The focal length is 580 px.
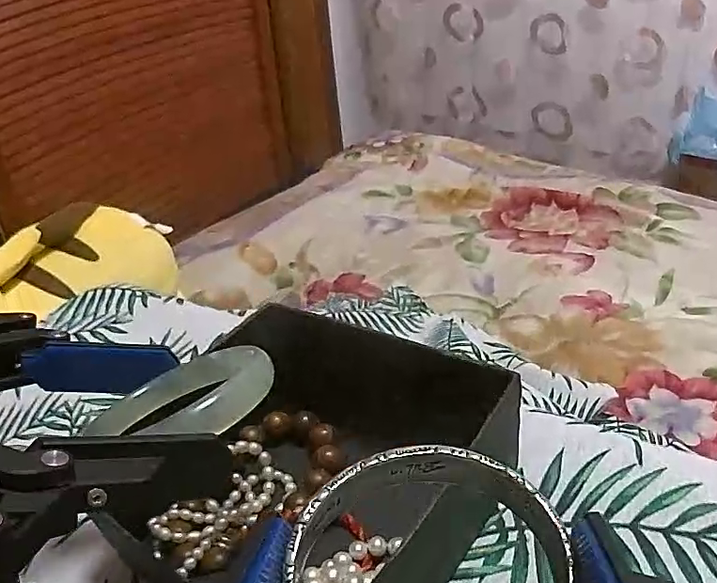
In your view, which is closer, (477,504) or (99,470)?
(99,470)

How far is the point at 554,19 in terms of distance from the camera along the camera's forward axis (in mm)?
1742

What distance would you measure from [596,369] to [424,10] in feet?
5.71

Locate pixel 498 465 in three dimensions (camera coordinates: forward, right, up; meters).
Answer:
(0.118, 0.030, -0.037)

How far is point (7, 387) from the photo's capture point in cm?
17.8

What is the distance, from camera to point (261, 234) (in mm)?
1029

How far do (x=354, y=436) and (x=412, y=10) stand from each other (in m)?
2.09

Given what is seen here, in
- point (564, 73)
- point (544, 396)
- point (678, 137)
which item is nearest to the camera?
point (544, 396)

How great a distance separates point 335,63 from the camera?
221.8 centimetres

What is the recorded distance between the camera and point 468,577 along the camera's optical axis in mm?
193

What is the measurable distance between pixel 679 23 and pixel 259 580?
1.99 m

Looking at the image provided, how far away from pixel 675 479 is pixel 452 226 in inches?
35.74

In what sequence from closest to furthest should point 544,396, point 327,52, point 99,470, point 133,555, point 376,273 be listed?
point 99,470 → point 133,555 → point 544,396 → point 376,273 → point 327,52

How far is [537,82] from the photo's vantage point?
1.89 m

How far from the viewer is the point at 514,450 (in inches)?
8.50

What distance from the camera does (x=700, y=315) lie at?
768 millimetres

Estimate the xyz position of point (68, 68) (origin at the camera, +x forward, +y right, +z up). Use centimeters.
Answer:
(87.2, -51.1, 40.4)

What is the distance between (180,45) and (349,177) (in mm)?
472

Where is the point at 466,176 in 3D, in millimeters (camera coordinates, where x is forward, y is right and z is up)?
(1274, 236, 263)

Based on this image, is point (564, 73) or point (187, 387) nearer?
point (187, 387)

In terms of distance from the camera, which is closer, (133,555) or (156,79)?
(133,555)

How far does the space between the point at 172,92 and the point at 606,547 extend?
1.17m

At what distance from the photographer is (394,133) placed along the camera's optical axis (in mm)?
1469
